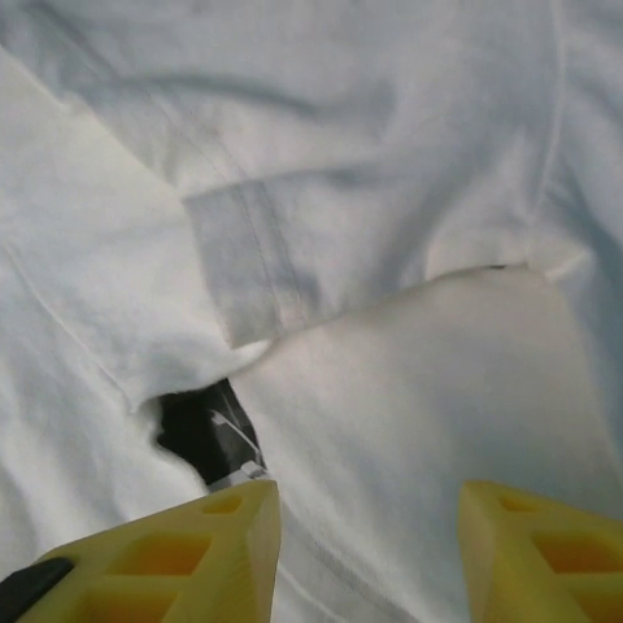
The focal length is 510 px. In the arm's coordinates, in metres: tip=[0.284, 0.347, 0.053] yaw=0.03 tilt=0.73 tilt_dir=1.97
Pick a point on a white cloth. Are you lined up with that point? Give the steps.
White cloth: at (351, 152)
Spot straight below the gripper: (414, 482)
Offset right in the image: about -0.015 m
Offset up in the image: about 0.093 m
Image right, in the arm's axes = (cos(yaw), sin(yaw)) = (cos(0.03), sin(0.03)) = (1.000, 0.030)
Image up, in the arm's axes = (-sin(yaw), cos(yaw)) = (-0.030, 1.000)
Move = offset right * image right + offset up * image up = -0.015 * (1.000, 0.030) + 0.093 * (-0.030, 1.000) = (-0.018, 0.093) m
Target = tip + move = (0.284, 0.347) + (-0.018, 0.093) = (0.266, 0.440) m
Length of the move = sqrt((-0.018)^2 + 0.093^2) = 0.095 m
Lined up (within 0.02 m)? 0.095 >= 0.02, so no
